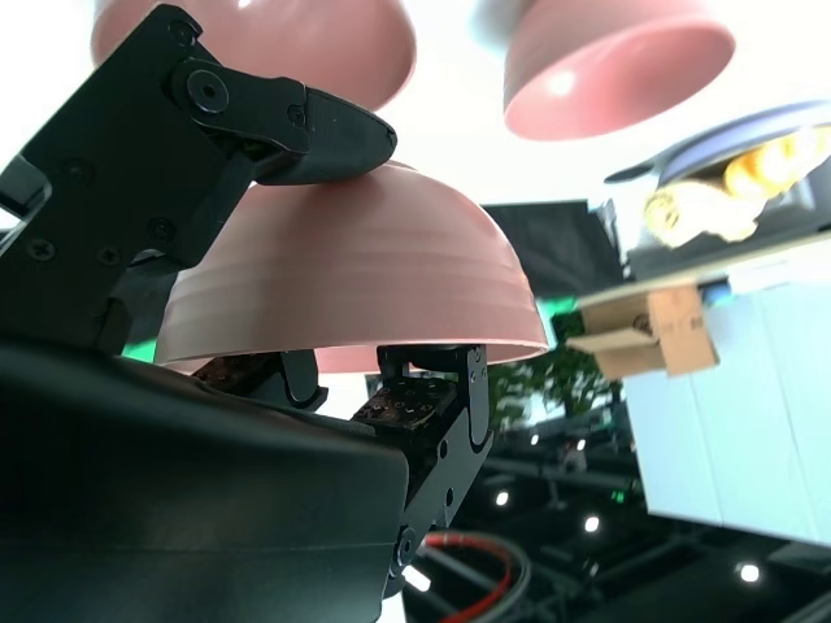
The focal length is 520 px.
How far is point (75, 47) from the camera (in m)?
0.250
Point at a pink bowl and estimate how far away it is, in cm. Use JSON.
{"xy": [595, 68], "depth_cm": 30.4}
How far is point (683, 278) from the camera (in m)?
1.528
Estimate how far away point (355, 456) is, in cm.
7.8
